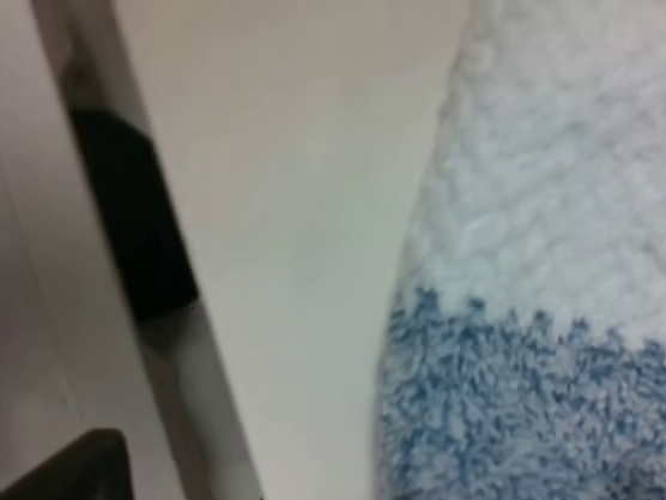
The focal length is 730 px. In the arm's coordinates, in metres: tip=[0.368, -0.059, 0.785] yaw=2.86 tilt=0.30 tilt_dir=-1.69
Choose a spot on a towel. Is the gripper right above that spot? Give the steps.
Towel: at (579, 312)
Going straight down, the gripper lands at: (401, 426)
Gap right in the image ~ 0.036 m
Gap up in the image ~ 0.022 m
Image right, in the arm's axes = (cos(yaw), sin(yaw)) = (cos(2.86), sin(2.86)) = (-0.961, 0.278)
Image up, in the arm's axes = (-sin(yaw), cos(yaw)) = (-0.278, -0.961)
Move = gap right * image right + gap up * image up = 0.036 * (-0.961, 0.278) + 0.022 * (-0.278, -0.961) = (-0.041, -0.011) m
New position = tip + move = (0.368, -0.059) + (-0.041, -0.011) = (0.327, -0.070) m
Distance to move = sqrt((-0.041)**2 + (-0.011)**2) = 0.042 m
Lined up (within 0.02 m)? 0.042 >= 0.02, so no
